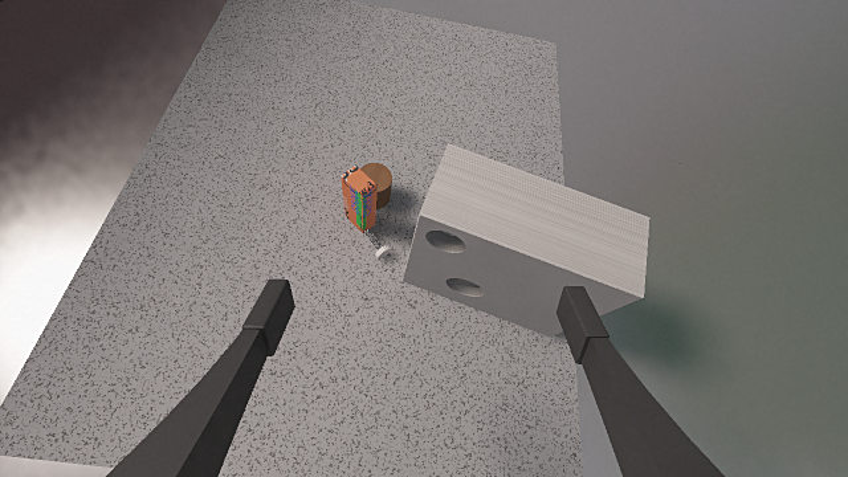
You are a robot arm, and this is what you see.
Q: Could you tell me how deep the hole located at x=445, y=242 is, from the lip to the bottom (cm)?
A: 1.1
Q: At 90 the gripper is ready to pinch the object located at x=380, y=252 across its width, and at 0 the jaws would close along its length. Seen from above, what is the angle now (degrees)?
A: 51
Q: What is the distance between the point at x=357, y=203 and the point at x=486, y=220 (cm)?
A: 10.7
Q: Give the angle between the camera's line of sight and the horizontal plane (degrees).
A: 64
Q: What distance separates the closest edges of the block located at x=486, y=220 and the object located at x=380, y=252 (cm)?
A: 1.7
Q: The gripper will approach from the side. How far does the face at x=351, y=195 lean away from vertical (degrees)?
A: 1
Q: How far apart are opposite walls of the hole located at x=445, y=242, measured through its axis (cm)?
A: 2.3
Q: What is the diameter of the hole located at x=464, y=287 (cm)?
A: 2.8
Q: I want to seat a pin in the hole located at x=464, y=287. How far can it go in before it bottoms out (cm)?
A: 0.7
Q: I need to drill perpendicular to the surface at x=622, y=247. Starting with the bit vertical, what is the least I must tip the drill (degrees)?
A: 0
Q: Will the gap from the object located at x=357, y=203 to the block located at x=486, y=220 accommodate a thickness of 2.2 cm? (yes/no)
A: Yes.
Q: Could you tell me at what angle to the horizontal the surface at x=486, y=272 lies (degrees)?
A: 90
